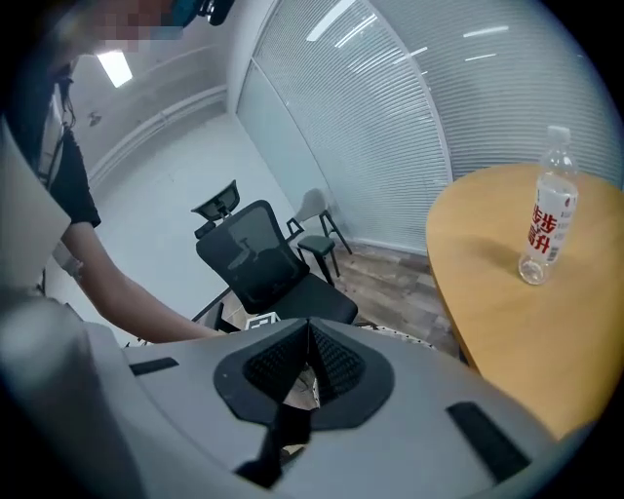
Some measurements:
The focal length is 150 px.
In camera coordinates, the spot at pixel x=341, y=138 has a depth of one hundred three centimetres.
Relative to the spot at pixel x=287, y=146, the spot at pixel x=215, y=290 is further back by fifty-five centimetres.
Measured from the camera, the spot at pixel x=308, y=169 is one hundred fifty-nine centimetres away.
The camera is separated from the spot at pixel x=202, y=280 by two hundred three centimetres.
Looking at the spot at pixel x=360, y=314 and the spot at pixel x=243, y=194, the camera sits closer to the spot at pixel x=360, y=314.
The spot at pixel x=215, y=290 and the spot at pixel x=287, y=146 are two hundred forty centimetres apart.
